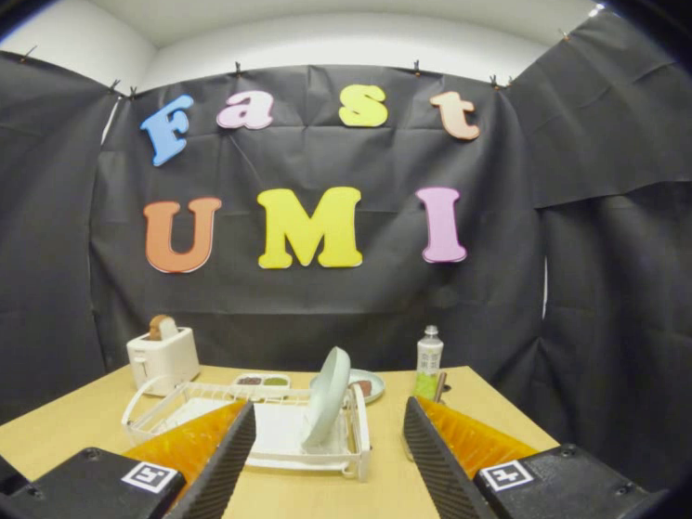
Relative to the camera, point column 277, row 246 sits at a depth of 37.6 in.
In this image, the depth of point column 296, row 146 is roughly 38.3 in.
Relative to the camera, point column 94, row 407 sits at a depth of 16.2 in.
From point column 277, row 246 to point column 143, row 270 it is 20.6 in.
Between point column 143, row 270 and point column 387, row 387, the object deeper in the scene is point column 143, row 270.
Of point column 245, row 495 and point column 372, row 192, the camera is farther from point column 372, row 192.
